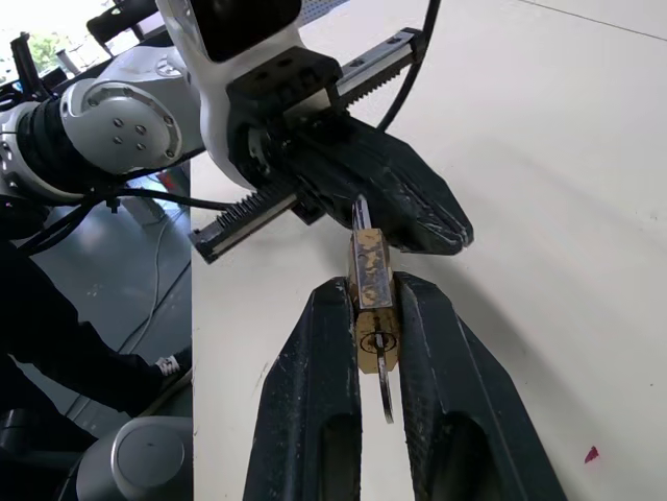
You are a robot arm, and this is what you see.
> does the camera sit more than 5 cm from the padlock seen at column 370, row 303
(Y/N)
Y
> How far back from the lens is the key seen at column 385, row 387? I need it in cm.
8.9 cm
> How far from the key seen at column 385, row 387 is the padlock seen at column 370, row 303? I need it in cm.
2.0 cm
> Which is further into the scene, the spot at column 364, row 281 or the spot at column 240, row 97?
The spot at column 240, row 97
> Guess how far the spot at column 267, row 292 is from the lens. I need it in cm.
26.7 cm
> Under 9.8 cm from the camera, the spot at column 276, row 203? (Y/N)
N
